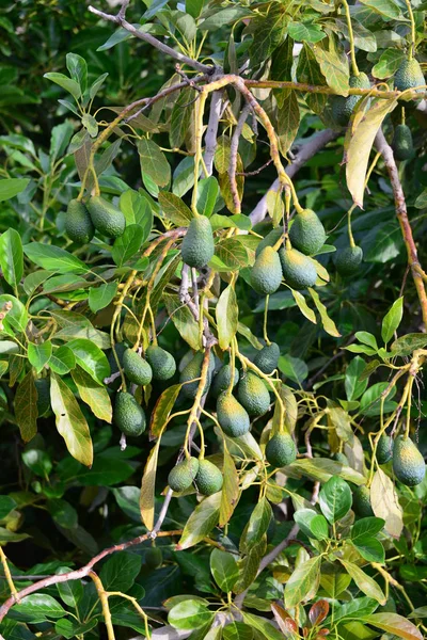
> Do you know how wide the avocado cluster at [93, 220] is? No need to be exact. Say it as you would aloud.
Ten centimetres
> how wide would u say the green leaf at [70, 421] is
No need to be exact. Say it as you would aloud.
Five centimetres
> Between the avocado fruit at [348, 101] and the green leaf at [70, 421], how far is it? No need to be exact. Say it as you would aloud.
Seventy-six centimetres
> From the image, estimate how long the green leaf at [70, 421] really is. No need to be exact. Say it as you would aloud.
Seventeen centimetres
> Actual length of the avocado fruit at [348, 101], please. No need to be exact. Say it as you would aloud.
Ten centimetres
